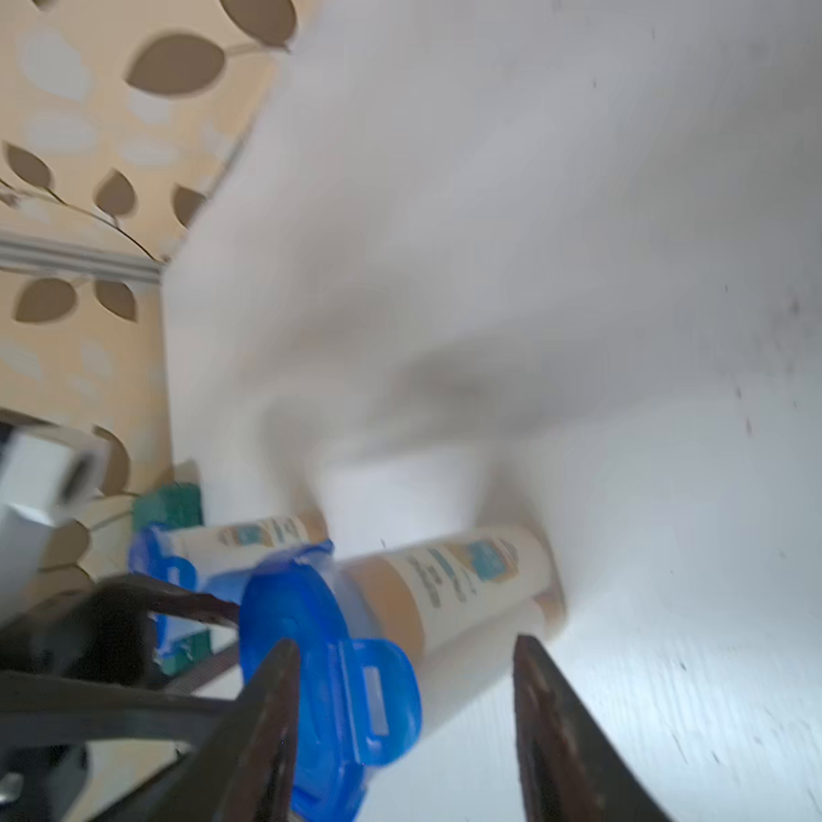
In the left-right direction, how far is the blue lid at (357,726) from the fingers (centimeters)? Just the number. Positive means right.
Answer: -1.5
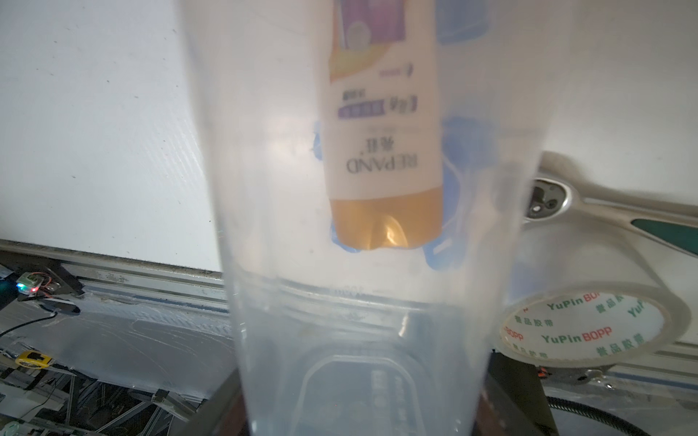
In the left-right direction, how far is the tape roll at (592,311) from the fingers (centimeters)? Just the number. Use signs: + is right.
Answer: +16.6
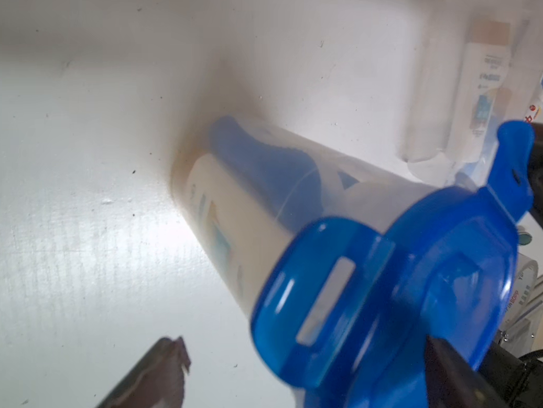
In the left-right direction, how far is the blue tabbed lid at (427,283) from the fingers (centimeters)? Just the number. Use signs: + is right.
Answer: +3.3
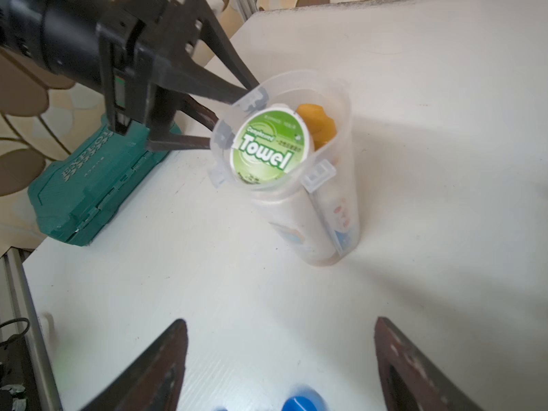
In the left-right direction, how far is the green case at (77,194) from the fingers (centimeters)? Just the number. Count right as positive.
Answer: -30.6
